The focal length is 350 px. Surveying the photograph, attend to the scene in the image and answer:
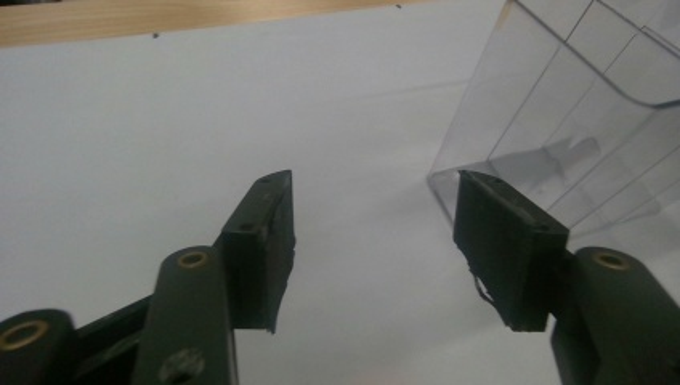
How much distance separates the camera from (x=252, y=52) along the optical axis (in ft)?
0.830

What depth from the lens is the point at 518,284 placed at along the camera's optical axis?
74 mm

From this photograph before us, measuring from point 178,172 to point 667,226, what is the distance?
270 millimetres

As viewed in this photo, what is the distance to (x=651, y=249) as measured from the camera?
182mm

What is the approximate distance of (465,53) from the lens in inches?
10.80

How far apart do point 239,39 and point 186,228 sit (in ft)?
0.533

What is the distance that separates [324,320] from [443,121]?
14.7 cm

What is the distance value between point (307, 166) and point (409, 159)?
0.198 feet

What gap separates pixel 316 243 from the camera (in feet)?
0.554

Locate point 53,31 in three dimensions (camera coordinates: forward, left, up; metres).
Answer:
(0.279, 0.231, 0.130)

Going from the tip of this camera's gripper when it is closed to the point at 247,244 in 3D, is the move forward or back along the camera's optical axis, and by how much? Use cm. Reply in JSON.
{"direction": "back", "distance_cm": 3.8}

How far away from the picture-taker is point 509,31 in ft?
0.388

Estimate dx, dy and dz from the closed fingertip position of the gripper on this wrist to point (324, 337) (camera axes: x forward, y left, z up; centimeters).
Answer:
(3.3, 1.6, -5.8)

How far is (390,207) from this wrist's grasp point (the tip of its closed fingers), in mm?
75

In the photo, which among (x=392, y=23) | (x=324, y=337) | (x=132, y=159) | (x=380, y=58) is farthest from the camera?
(x=392, y=23)

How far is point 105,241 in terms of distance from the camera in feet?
0.527

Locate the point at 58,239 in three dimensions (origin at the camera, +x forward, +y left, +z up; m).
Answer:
(0.160, 0.130, -0.022)

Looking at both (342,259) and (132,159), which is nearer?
(342,259)

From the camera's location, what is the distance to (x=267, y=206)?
0.280 feet

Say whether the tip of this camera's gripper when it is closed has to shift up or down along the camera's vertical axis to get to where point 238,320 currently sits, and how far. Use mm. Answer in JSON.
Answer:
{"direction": "down", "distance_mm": 27}

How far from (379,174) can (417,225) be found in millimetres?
37

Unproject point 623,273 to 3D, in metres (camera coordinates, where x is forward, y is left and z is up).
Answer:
(0.062, -0.051, -0.015)

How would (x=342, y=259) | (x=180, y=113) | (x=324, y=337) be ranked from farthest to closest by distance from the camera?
(x=180, y=113) > (x=342, y=259) > (x=324, y=337)

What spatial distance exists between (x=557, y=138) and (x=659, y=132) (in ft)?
0.087

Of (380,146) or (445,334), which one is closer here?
(445,334)

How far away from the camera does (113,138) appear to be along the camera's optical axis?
19.6 cm

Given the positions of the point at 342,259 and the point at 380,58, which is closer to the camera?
the point at 342,259
